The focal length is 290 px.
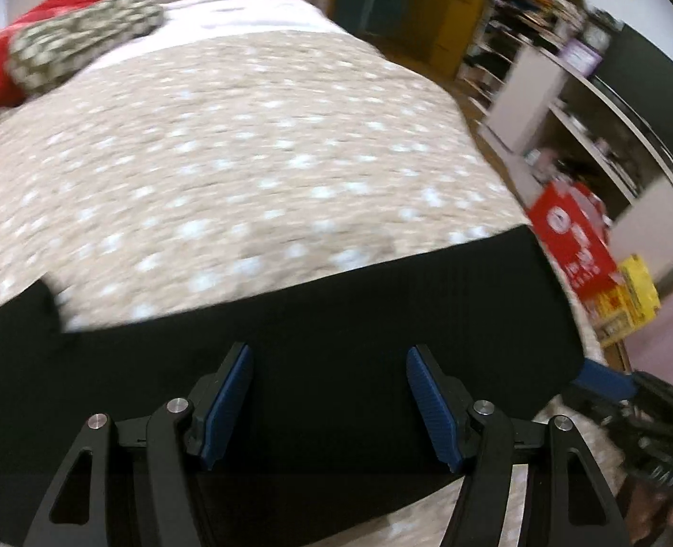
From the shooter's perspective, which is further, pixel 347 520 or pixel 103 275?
pixel 103 275

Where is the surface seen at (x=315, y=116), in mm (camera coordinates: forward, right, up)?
(244, -18, 145)

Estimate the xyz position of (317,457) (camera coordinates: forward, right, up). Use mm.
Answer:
(108, -8, -78)

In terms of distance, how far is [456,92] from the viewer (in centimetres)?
171.7

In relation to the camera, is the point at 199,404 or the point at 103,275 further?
the point at 103,275

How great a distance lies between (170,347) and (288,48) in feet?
1.347

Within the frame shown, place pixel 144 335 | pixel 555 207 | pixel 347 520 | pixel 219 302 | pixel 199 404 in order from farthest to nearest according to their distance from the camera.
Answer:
pixel 555 207 → pixel 219 302 → pixel 144 335 → pixel 347 520 → pixel 199 404

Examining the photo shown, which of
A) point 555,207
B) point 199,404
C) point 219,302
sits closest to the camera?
point 199,404

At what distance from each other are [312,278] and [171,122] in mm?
209

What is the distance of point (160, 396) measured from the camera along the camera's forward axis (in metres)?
0.109

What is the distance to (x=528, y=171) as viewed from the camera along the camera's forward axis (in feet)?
3.799

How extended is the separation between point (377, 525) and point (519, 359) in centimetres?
11.6

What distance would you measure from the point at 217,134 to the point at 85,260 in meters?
0.146

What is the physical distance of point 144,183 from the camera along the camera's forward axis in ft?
0.577

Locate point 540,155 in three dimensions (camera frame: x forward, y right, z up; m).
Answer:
(1.102, 1.002, 0.580)

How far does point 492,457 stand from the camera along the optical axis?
0.053 metres

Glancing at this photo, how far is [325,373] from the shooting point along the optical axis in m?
0.126

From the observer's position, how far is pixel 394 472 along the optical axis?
10.8 centimetres

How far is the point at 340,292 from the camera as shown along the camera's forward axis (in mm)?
146

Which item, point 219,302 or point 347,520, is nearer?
point 347,520

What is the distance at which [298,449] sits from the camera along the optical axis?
108mm

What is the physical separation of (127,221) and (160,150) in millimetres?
78

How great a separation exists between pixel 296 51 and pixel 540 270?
1.305 feet
